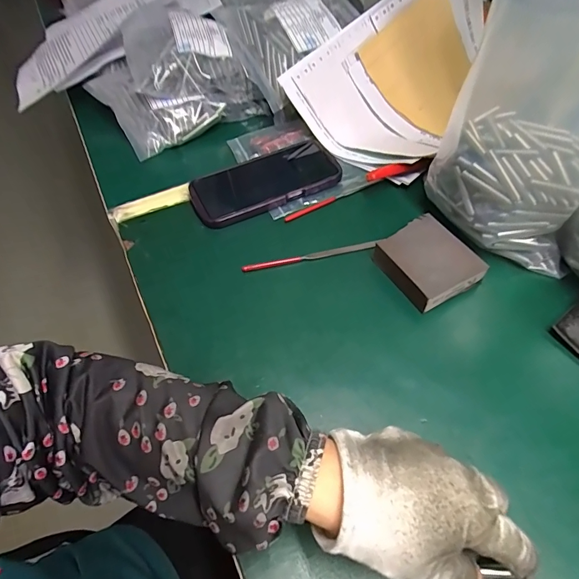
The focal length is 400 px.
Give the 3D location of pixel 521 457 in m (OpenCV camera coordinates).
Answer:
(0.163, 0.118, 0.281)

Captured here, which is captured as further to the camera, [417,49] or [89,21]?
[89,21]

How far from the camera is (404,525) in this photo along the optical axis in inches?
7.62

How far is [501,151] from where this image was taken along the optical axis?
0.35m

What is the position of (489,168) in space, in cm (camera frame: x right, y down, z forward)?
(17.0, -10.2, 33.9)

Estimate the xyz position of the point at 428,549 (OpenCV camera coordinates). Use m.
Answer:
(0.068, 0.127, 0.195)

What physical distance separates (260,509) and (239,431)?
0.04 meters

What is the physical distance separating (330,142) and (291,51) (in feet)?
0.43

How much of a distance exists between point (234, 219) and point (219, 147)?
0.19 meters

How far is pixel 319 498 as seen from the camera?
0.20 metres

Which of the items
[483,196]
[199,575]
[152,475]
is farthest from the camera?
[199,575]

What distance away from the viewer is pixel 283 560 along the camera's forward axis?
0.812ft

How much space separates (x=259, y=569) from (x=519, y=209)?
13.23 inches

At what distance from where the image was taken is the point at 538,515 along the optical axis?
259 millimetres

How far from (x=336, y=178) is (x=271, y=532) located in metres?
0.36

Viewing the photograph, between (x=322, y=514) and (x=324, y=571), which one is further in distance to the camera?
(x=324, y=571)

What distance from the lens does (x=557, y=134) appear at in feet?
1.19

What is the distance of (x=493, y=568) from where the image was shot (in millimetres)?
237

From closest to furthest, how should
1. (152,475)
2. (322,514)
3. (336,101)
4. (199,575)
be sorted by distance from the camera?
(322,514) < (152,475) < (199,575) < (336,101)

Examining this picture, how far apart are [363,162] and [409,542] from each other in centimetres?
40.3

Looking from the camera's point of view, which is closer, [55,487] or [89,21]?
[55,487]

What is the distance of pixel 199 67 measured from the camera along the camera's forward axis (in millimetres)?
518

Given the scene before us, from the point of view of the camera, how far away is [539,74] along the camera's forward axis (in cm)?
36.6
